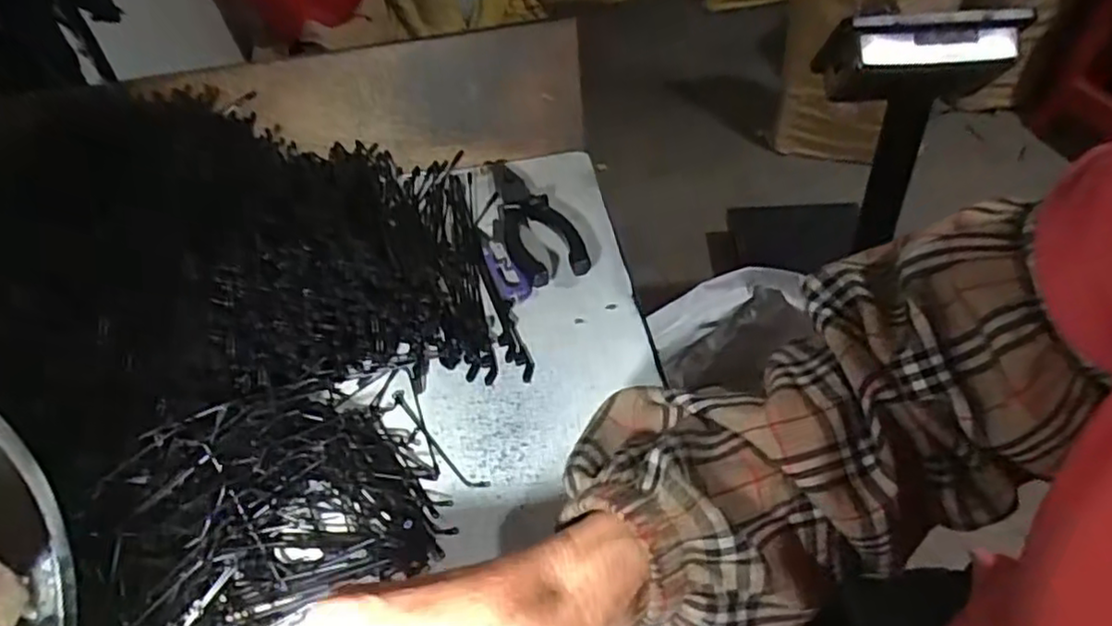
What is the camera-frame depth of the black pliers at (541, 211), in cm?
51.9
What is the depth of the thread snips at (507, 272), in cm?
46.9
